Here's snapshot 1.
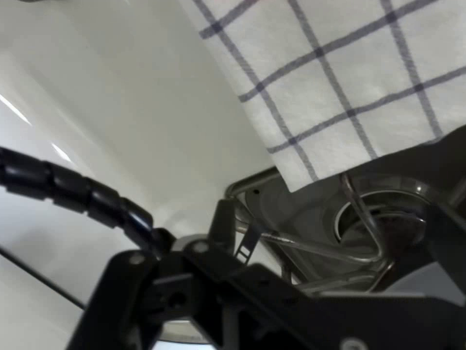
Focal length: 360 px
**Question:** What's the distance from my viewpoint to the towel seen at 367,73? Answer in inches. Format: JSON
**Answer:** {"result_in": 7.1}

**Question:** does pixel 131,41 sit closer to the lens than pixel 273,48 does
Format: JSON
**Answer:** {"result": false}

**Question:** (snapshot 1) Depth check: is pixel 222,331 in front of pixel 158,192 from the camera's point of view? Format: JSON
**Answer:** {"result": true}

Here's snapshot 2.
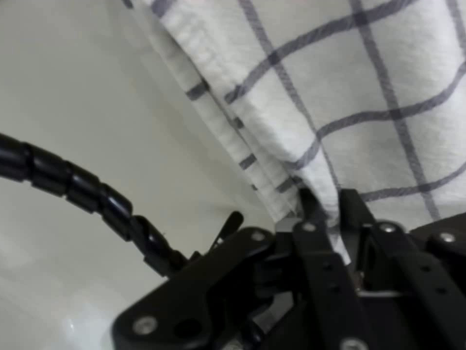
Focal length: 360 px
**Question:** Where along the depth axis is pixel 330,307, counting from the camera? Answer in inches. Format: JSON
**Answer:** {"result_in": 3.1}

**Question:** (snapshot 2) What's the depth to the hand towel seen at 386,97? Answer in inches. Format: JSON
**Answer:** {"result_in": 5.3}

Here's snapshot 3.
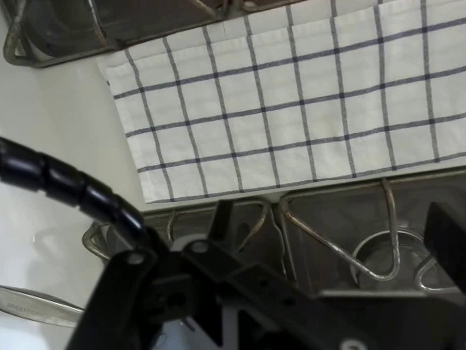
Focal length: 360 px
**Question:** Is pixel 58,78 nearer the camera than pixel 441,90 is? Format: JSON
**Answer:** {"result": false}

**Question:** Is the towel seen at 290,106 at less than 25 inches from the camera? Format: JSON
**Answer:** {"result": true}

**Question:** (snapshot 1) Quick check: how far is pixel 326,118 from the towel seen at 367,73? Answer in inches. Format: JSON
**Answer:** {"result_in": 1.3}

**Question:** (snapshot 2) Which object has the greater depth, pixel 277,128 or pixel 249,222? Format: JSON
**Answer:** {"result": "pixel 249,222"}

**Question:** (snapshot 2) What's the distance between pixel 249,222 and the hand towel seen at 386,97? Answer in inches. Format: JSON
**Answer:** {"result_in": 3.8}

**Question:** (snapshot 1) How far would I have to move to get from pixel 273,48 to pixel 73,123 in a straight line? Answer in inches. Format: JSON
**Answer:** {"result_in": 7.1}

